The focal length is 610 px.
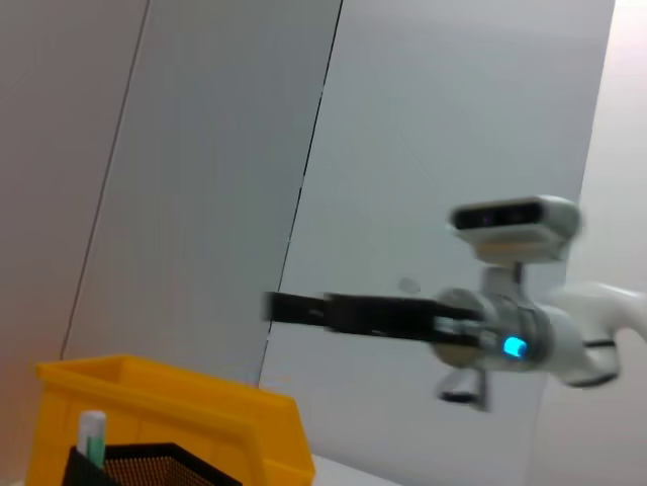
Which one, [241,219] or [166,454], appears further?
[241,219]

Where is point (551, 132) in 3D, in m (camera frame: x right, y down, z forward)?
(0.318, -0.154, 0.841)

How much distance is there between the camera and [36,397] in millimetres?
557

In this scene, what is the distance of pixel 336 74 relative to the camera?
0.959 m

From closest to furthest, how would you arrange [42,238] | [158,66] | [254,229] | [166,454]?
[166,454] → [42,238] → [158,66] → [254,229]

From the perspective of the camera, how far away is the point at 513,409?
2.636 feet

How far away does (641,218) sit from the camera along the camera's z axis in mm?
1791

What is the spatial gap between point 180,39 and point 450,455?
2.003 feet

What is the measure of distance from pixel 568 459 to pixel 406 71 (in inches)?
66.12

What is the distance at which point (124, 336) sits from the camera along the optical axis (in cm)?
64.9

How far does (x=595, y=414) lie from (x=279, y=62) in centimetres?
176.2

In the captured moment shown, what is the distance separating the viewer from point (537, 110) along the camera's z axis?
85.2cm

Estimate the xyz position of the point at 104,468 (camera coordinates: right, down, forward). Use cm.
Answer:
(-12.3, 12.9, 36.0)

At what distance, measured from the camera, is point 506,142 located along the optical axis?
0.857 meters

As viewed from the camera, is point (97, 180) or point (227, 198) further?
point (227, 198)

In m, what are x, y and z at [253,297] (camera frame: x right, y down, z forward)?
(-0.090, 0.073, 0.874)

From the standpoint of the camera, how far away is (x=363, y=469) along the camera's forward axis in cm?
85.1

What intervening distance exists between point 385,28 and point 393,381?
0.526 m

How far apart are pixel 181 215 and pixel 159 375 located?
0.191m

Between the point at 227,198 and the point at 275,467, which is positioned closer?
the point at 275,467

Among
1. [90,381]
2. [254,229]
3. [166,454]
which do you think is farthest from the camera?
[254,229]

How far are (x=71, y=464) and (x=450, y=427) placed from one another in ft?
1.933

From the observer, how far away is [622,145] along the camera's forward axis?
6.108ft
